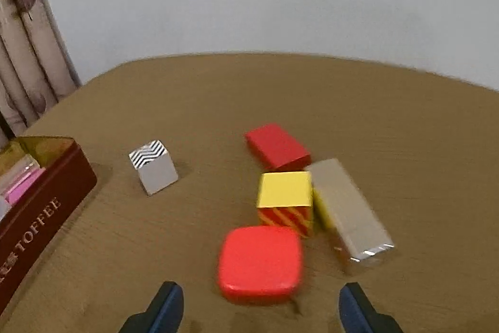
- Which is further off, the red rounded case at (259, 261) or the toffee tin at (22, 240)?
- The toffee tin, by depth.
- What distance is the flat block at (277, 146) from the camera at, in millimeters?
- The camera is 228 millimeters from the flat block at (277, 146).
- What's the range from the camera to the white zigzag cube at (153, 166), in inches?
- 8.7 inches.
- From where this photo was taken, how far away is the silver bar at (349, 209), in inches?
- 6.7 inches.
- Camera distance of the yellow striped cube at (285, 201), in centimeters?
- 16.7 centimeters.
